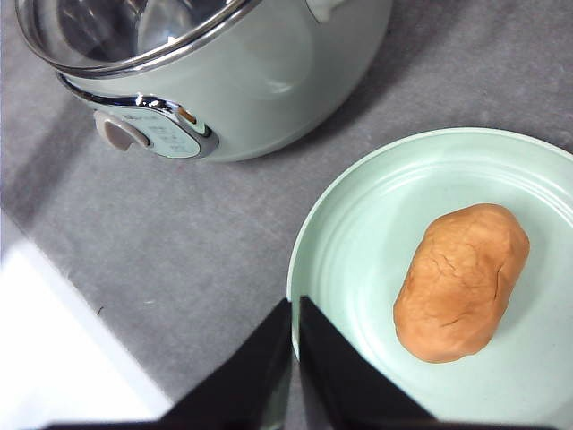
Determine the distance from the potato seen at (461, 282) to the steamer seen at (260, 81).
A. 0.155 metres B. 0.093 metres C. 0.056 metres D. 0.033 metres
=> A
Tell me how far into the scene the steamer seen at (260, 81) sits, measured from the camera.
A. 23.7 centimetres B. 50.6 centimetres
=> A
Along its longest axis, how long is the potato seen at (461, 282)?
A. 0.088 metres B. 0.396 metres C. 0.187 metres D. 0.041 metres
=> A
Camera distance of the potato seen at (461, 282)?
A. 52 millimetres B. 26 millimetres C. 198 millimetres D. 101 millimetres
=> C
